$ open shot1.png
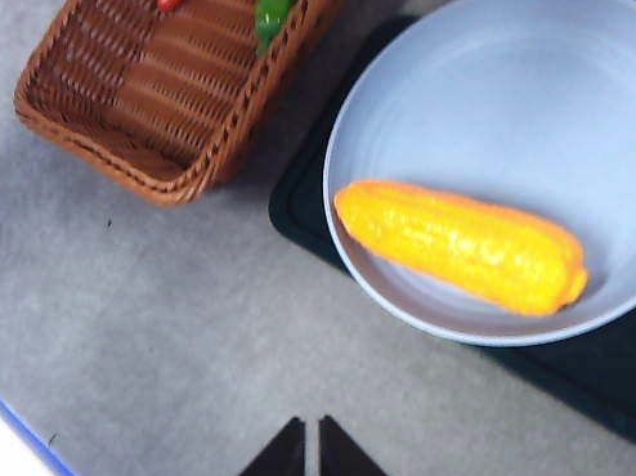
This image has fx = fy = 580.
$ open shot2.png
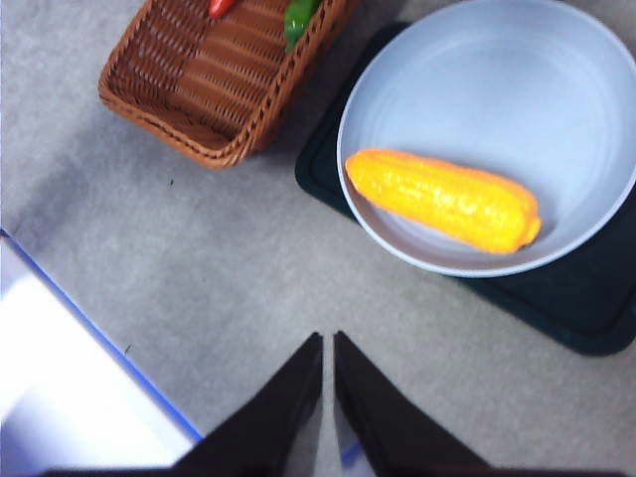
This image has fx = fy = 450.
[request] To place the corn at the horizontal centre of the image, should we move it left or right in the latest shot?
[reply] left
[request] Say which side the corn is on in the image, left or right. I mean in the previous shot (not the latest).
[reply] right
